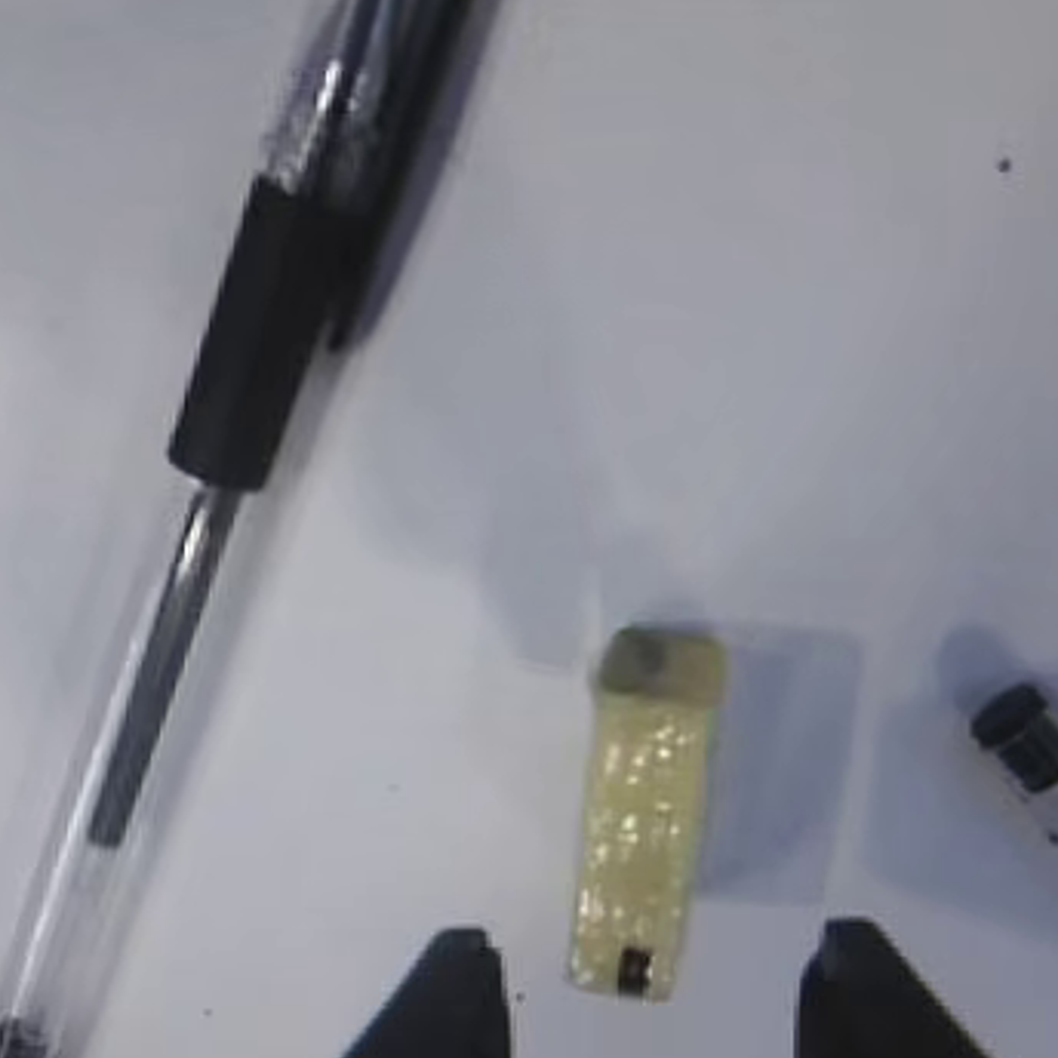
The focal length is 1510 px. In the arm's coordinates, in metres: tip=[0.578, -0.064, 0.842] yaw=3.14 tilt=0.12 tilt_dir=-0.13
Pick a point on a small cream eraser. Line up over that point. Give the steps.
Small cream eraser: pixel (647, 807)
Going straight down, the gripper lands at: (669, 809)
Error right in the picture: about -0.002 m
Error up in the picture: about 0.000 m
Picture right, in the arm's axes = (cos(yaw), sin(yaw)) = (cos(3.14), sin(3.14)) = (-1.000, 0.002)
Picture up, in the arm's axes = (-sin(yaw), cos(yaw)) = (-0.002, -1.000)
Move = error right * picture right + error up * picture up = -0.002 * (-1.000, 0.002) + 0.000 * (-0.002, -1.000) = (0.002, 0.000) m
New position = tip + move = (0.578, -0.064) + (0.002, 0.000) = (0.580, -0.064) m
Length of the move = sqrt(0.002^2 + 0.000^2) = 0.002 m
Lined up to begin with (within 0.02 m)? 0.002 < 0.02, so yes
